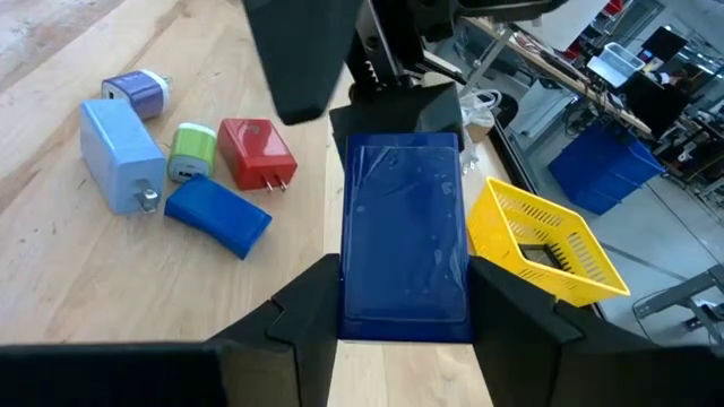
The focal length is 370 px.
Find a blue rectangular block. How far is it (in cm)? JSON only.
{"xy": [406, 239], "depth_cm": 10.3}
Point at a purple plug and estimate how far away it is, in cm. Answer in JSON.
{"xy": [137, 88], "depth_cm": 26.8}
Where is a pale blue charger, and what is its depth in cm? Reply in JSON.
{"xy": [119, 153], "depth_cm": 20.6}
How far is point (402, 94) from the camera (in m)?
0.168
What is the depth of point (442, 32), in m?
0.164
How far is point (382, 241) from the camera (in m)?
0.103
